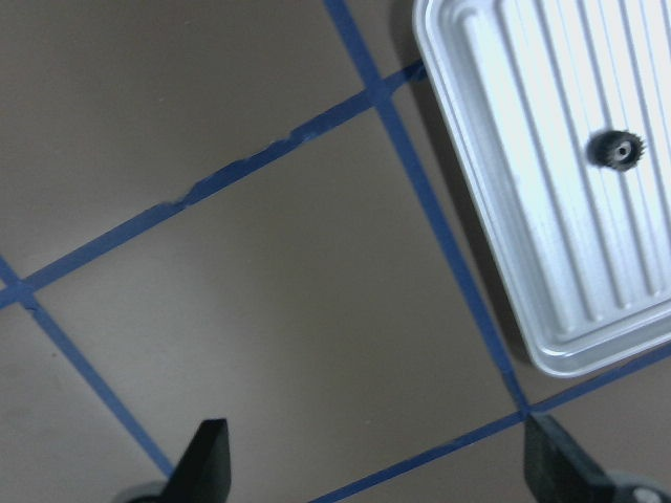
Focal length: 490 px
The end effector points straight at the small black toothed bearing gear @ <615, 149> after shifting 0.14 meters right and 0.10 meters up.
Measured along the approach axis, the fingertips are short of the small black toothed bearing gear @ <615, 149> by 0.12 meters.
